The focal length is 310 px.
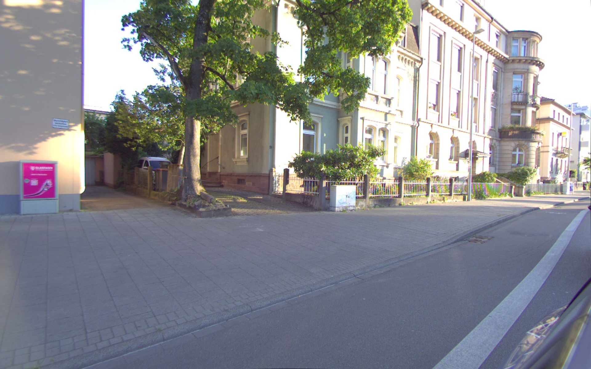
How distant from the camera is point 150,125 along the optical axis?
11499mm

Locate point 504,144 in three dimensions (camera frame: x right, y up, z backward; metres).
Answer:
(22.18, 3.70, -31.78)

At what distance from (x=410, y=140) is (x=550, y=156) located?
120 ft

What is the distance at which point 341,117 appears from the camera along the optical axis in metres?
16.8

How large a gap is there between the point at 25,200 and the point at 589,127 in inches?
3114

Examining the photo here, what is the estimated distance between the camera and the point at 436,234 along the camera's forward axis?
8.22 meters

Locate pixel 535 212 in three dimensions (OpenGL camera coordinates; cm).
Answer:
(1145, -143, -1433)

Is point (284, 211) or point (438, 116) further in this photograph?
point (438, 116)

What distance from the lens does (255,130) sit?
50.2ft

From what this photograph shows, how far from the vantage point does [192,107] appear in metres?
8.70

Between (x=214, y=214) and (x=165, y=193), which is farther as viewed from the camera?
(x=165, y=193)

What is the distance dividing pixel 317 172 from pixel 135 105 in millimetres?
7606

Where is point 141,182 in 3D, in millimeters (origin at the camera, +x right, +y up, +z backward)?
(-7587, -92, -15425)

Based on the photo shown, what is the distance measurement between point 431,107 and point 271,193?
51.9 feet

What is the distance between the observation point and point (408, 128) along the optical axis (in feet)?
70.1

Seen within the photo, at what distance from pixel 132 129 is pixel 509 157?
34.8 meters

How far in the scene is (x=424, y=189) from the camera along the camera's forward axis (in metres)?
17.1

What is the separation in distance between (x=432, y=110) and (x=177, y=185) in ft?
65.2

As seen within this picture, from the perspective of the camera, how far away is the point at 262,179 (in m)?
14.7

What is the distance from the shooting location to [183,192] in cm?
999

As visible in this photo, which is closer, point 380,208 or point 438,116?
point 380,208

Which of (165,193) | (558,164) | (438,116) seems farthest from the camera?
(558,164)

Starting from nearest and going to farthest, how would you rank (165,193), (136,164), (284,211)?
(284,211), (165,193), (136,164)
